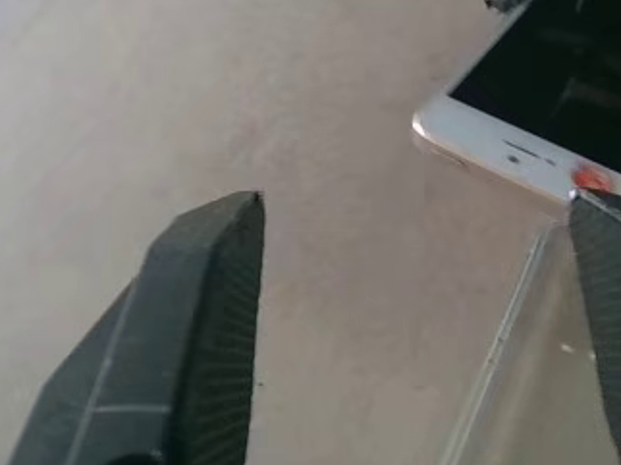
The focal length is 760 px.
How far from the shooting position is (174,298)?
72 mm

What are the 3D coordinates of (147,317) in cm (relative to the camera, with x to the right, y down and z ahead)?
(-1.5, 0.8, 7.0)

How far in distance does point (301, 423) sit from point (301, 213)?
0.06 m

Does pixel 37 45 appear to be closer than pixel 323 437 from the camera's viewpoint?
No

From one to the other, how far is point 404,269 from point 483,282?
0.070ft

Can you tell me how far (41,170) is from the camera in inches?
8.62

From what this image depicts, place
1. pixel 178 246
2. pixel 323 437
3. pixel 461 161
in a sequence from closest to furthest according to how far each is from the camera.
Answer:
pixel 178 246, pixel 323 437, pixel 461 161

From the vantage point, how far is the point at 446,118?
230 mm

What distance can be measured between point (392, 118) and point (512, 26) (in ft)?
0.17

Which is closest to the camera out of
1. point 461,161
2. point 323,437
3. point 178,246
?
point 178,246

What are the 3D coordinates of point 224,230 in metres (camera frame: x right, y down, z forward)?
(-0.009, 0.000, 0.083)

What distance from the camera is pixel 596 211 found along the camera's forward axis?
0.09m

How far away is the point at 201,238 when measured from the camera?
0.08 meters

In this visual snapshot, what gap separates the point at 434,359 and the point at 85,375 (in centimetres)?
13.1

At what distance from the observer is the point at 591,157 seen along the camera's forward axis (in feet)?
0.70

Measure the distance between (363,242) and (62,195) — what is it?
0.08 m

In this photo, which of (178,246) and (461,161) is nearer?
(178,246)

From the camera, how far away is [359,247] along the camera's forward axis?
209mm

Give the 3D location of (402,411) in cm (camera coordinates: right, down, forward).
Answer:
(2.1, 4.1, 17.8)

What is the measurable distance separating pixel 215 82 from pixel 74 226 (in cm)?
7.1

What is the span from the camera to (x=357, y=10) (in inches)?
10.92

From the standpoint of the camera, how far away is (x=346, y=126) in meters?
0.24
